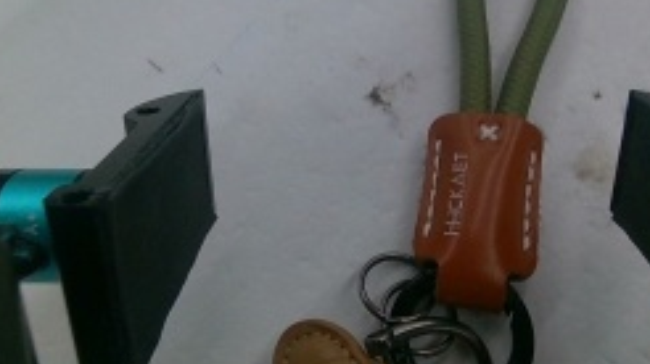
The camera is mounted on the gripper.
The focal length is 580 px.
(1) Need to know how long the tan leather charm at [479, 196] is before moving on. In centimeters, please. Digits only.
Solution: 3.9
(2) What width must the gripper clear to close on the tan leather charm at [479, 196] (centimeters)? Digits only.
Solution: 2.4
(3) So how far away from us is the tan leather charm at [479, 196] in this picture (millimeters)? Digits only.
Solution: 114
